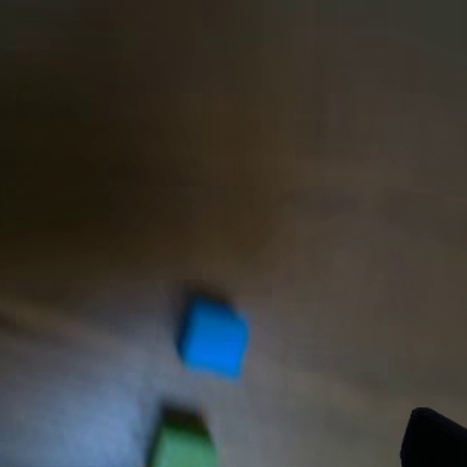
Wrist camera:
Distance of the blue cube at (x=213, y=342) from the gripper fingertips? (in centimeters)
Close to 11.6 centimeters.

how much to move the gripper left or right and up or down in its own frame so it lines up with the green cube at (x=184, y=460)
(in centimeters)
Go 0.9 centimeters to the left and 9.4 centimeters down.

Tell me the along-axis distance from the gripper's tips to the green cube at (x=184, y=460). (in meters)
0.074 meters in the pointing direction.

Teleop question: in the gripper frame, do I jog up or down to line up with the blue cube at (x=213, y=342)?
For pointing at the blue cube at (x=213, y=342), the required vertical shift in the gripper frame is down.

